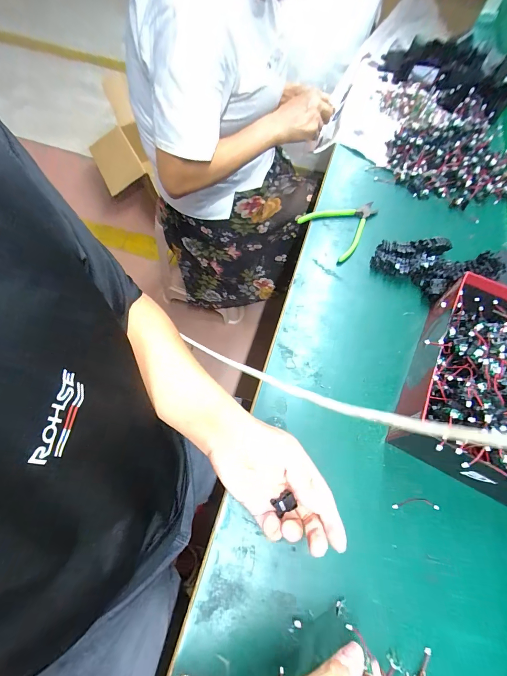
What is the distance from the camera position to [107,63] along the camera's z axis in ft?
5.250

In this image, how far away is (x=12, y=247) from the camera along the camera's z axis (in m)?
0.190

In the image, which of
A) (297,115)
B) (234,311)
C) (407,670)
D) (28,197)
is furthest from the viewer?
(234,311)

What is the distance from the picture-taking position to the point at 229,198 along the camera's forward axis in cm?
76.5

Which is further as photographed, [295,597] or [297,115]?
[297,115]

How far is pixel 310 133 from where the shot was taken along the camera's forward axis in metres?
0.592

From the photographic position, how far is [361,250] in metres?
0.531

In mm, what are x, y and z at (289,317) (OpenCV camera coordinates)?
(55, -31, 478)

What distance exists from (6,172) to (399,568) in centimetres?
49.2

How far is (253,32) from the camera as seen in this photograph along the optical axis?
53.7cm

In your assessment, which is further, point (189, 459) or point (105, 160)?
point (105, 160)

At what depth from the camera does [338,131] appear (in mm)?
664

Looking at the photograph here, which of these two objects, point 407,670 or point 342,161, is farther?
point 342,161

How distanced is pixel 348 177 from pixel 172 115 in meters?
0.335

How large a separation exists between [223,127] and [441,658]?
0.824m

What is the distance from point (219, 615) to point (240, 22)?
826 mm

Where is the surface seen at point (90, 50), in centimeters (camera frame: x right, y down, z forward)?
(-90.6, -159.8, 175.2)

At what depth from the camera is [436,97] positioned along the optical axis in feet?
2.165

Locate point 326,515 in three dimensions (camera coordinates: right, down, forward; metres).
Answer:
(0.071, 0.173, 0.307)

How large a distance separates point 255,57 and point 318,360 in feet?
1.845

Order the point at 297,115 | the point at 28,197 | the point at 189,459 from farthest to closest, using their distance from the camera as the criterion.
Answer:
the point at 297,115, the point at 189,459, the point at 28,197

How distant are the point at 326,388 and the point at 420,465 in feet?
0.478

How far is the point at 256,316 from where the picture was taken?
1.206m
